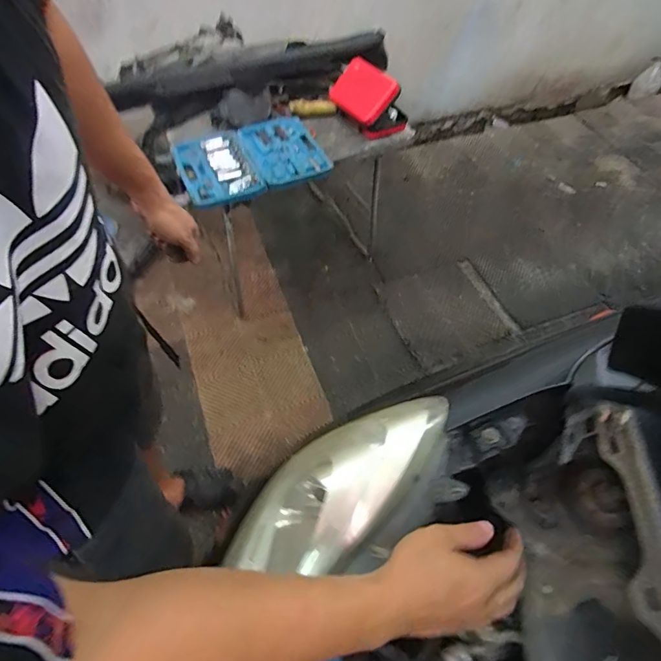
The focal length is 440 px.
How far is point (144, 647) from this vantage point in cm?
31.9

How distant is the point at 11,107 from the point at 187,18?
1.706m

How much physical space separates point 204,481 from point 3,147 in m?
1.222

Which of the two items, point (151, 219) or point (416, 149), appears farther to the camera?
point (416, 149)

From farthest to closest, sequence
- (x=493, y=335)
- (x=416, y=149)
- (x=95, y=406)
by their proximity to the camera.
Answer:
(x=416, y=149) → (x=493, y=335) → (x=95, y=406)

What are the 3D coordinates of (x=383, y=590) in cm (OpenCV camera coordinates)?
(4.7, 22.7, 38.2)

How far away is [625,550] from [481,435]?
22.6 cm

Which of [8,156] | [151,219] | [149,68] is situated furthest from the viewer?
[149,68]

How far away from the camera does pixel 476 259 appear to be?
1.930 meters

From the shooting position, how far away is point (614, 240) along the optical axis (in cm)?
199.0

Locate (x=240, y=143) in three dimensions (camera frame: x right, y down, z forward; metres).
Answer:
(-0.256, -0.531, 1.241)

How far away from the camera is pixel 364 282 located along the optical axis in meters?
1.817

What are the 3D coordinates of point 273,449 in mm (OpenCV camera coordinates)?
(-183, 383, 1410)

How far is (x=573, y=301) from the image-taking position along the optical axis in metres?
1.790

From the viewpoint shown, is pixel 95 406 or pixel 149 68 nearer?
pixel 95 406

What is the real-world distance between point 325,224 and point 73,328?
1.733 metres

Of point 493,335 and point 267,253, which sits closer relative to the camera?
point 493,335

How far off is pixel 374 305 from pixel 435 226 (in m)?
0.568

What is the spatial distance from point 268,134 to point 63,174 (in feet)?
3.625

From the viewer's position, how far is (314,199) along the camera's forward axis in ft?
6.829

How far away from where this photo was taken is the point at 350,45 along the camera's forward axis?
1589 mm

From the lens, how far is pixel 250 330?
1688 mm

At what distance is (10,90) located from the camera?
9.74 inches
